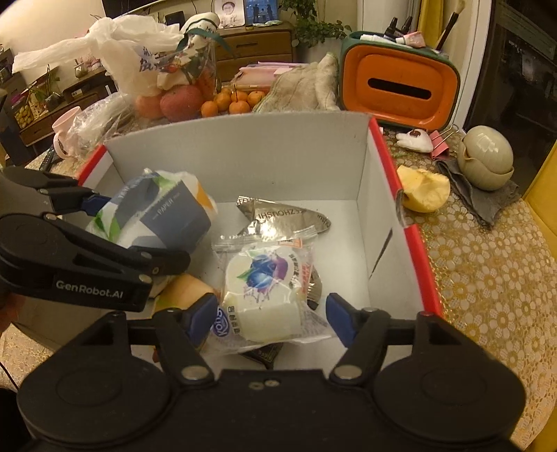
Find a snack bag and give the pixel. (268, 289)
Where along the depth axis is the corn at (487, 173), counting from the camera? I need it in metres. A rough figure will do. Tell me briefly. I don't see any corn in this image.
Any foil wrapper in view? Yep.
